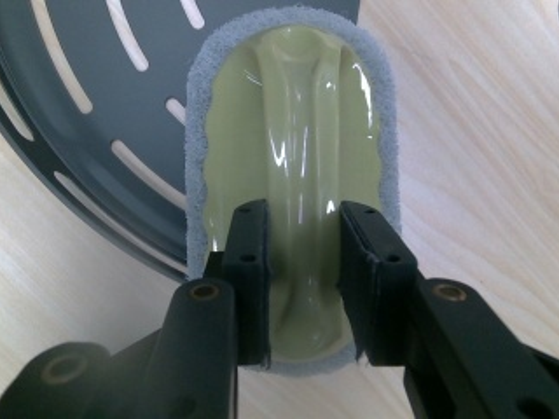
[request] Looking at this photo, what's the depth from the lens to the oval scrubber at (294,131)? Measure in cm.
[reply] Roughly 10.0 centimetres.
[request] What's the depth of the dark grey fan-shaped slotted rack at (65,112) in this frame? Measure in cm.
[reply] Roughly 21.2 centimetres.
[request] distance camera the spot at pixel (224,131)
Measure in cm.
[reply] Roughly 11.9 centimetres.
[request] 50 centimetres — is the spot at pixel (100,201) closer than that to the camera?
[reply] Yes.
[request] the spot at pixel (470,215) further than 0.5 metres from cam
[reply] No.
